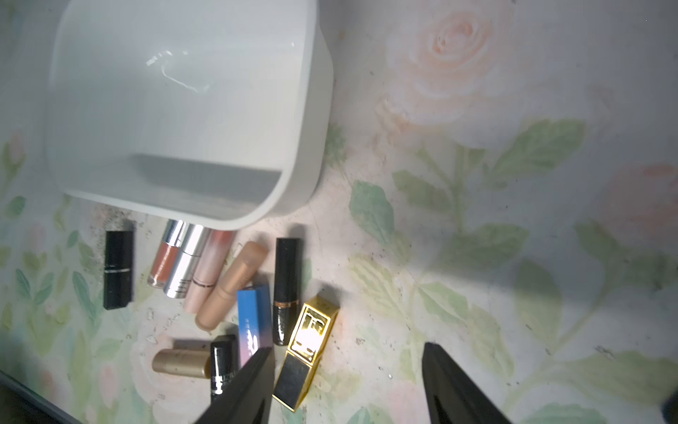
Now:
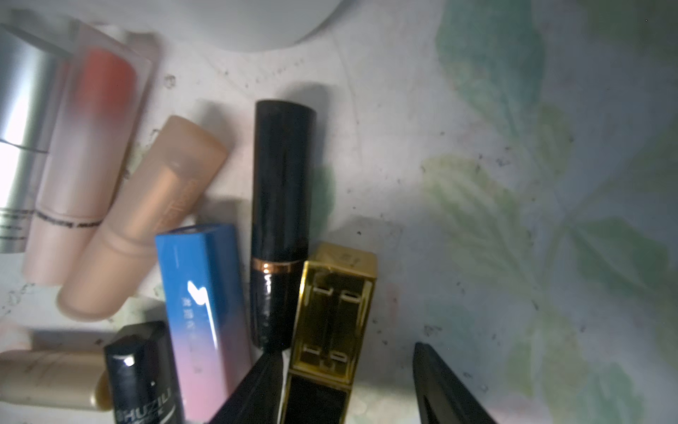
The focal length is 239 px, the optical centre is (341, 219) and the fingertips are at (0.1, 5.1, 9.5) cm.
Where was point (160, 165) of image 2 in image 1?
[241, 262]
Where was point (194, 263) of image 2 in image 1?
[251, 303]
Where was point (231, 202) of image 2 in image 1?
[266, 275]
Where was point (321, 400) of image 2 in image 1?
[301, 369]
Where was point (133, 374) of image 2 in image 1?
[222, 357]
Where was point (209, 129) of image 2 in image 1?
[260, 244]
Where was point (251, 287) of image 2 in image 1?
[273, 315]
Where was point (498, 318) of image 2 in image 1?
[391, 335]
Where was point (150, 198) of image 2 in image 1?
[236, 275]
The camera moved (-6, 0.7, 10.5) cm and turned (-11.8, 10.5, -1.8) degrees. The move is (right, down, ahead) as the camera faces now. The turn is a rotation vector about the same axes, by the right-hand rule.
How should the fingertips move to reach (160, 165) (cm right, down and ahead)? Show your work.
Same point in image 1: (241, 262)
Lens distortion: small, but non-square pixels can throw off triangulation
Depth by eye ≈ 8.1 cm
Right of the camera = (x - centre x) × depth / focal length = (160 - 341) × 8.1 / 239 = -6.1 cm
Down from the camera = (y - centre y) × depth / focal length = (165 - 219) × 8.1 / 239 = -1.8 cm
Offset = (right, down, depth) - fingertips = (-6.1, -1.8, 8.1) - (0.1, 5.1, 9.5) = (-6.2, -6.9, -1.4) cm
Between the fingers? no
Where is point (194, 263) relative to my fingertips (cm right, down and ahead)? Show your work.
Same point in image 1: (251, 303)
Lens distortion: small, but non-square pixels can throw off triangulation
Depth by eye ≈ 8.1 cm
Right of the camera = (x - centre x) × depth / focal length = (194 - 341) × 8.1 / 239 = -5.0 cm
Down from the camera = (y - centre y) × depth / focal length = (263 - 219) × 8.1 / 239 = 1.5 cm
Offset = (right, down, depth) - fingertips = (-5.0, 1.5, 8.1) - (0.1, 5.1, 9.5) = (-5.1, -3.6, -1.4) cm
Between the fingers? no
